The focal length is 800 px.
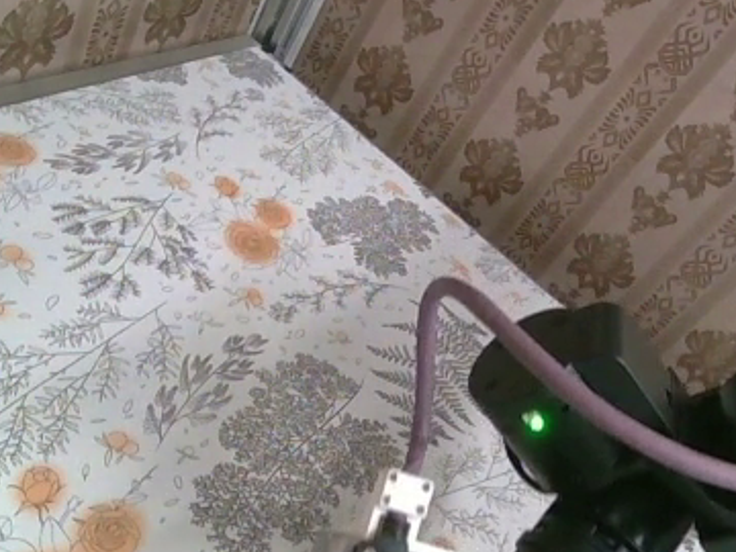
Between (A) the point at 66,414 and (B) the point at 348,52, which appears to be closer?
(A) the point at 66,414

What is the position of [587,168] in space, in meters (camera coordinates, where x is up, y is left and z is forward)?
(0.100, -0.204, 0.726)

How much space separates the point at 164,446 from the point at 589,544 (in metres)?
0.227

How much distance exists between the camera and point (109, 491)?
398 mm

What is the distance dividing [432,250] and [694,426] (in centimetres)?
36.3

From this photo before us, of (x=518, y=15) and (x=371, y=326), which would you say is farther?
(x=518, y=15)

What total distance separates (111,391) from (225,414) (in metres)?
0.063

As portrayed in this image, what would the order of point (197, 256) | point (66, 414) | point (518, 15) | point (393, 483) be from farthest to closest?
point (518, 15) → point (197, 256) → point (66, 414) → point (393, 483)

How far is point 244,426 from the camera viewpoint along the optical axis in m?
0.461

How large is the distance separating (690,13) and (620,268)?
0.237 m

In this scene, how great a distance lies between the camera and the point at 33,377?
0.424 m

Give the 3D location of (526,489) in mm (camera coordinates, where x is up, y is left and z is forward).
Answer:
(-145, -108, 528)

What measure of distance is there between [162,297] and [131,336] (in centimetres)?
3.8

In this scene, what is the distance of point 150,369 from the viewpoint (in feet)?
1.508

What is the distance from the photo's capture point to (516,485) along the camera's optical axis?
1.724 ft

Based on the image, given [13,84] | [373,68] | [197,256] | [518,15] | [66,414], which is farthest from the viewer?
[373,68]

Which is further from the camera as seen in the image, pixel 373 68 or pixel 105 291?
pixel 373 68

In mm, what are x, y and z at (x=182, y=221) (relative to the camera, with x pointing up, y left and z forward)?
(36, 124, 556)

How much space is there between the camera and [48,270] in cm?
47.5

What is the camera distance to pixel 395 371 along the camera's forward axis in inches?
21.60

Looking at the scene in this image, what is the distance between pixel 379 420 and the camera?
51.2cm

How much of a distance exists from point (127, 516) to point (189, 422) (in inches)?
2.64

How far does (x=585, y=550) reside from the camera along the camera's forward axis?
1.051 feet
